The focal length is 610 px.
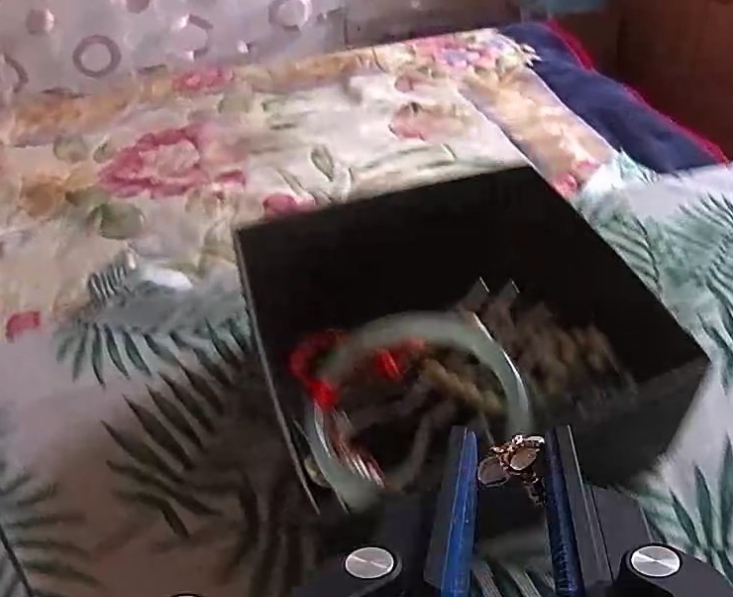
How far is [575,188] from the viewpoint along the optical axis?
0.808 m

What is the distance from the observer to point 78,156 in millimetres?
1040

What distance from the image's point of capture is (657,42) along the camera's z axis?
151.1 cm

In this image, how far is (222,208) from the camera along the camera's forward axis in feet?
2.802

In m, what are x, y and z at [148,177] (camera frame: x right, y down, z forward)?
(-0.370, -0.194, 0.954)

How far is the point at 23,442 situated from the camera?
0.232m

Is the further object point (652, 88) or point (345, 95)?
point (652, 88)

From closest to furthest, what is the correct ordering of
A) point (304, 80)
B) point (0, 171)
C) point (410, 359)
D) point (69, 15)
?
point (410, 359) → point (0, 171) → point (304, 80) → point (69, 15)

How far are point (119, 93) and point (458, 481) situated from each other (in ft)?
4.375

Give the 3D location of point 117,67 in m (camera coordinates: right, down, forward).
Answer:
(-0.844, -0.720, 1.767)

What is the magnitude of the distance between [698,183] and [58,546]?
1.275ft

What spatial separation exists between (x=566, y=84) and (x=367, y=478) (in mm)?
1110

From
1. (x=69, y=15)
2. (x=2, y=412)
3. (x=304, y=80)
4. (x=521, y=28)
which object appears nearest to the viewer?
(x=2, y=412)

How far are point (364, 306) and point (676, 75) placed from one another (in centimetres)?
162.0

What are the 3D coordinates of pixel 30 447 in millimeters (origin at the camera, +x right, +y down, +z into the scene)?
(-149, 62, 230)

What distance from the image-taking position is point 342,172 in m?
0.911

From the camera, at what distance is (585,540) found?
0.080 metres

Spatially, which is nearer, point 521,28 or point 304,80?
point 304,80

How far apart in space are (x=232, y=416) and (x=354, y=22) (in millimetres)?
1940

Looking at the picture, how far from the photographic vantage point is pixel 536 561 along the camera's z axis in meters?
0.179

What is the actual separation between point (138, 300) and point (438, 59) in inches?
43.48

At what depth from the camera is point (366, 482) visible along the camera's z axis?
187 millimetres

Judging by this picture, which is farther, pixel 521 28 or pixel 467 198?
pixel 521 28
